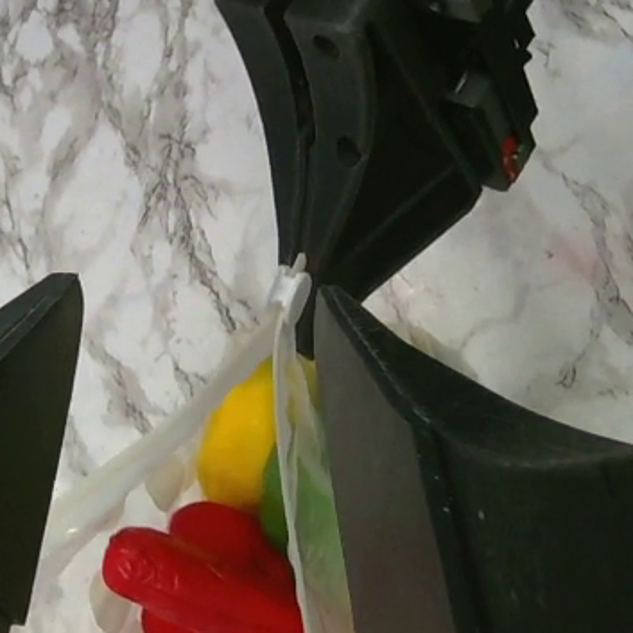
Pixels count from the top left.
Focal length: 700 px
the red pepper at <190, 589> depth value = 11.2 inches
